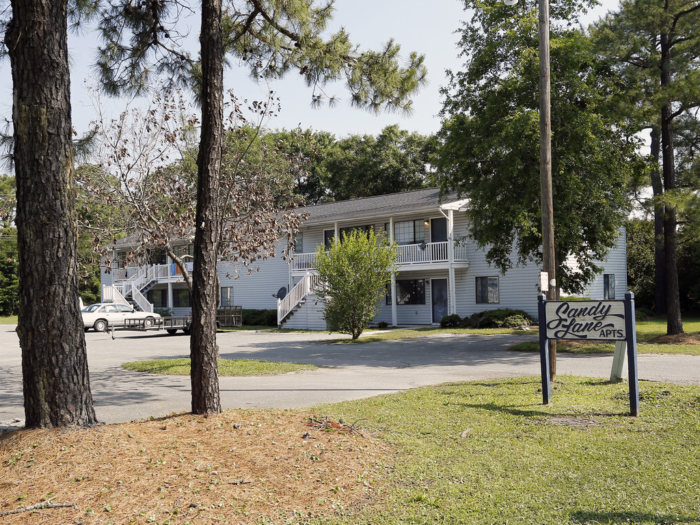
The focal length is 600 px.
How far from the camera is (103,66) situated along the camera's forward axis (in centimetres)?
1023

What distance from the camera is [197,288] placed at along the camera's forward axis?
6948mm

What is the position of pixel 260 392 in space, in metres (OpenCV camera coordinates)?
(-1.58, 2.29, 10.64)

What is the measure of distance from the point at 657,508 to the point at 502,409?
12.8ft

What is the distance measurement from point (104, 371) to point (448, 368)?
832 centimetres

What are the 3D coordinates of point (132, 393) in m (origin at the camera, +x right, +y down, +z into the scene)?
(-3.94, 2.38, 10.96)

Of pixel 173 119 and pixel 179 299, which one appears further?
pixel 179 299

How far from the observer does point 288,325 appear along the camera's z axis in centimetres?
3084

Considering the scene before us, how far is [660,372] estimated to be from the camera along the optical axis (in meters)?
12.0

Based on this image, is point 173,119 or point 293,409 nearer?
point 293,409

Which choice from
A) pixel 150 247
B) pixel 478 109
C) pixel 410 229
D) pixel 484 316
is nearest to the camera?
pixel 150 247

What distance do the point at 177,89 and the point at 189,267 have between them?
2979cm

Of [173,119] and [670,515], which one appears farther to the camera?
[173,119]

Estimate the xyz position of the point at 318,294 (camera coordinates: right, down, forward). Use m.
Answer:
(-1.17, 1.22, 22.65)

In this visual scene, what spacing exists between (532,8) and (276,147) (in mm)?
9401

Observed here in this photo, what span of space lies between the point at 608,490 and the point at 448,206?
76.9 feet

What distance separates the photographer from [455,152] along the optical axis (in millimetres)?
18583

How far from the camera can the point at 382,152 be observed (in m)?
48.1

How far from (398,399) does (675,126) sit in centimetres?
2029

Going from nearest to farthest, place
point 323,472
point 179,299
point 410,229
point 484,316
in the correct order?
1. point 323,472
2. point 484,316
3. point 410,229
4. point 179,299

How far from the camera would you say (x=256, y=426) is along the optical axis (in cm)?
661

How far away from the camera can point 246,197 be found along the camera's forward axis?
586 inches

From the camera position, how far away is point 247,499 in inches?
189
